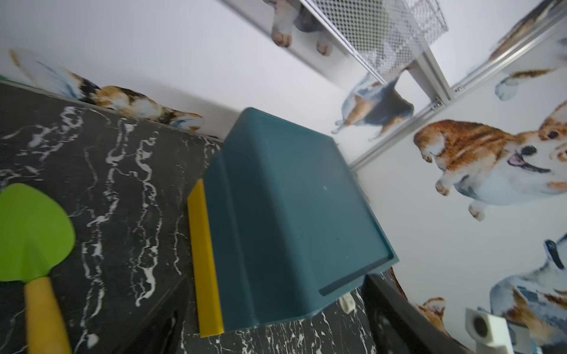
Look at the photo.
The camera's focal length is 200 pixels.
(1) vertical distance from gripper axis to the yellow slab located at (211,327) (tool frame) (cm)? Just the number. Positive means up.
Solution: -18.2
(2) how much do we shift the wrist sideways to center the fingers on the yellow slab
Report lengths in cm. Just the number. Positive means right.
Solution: -8.1
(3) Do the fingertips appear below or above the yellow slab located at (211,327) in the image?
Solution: above
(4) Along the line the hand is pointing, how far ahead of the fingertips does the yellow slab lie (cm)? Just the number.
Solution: 7.5
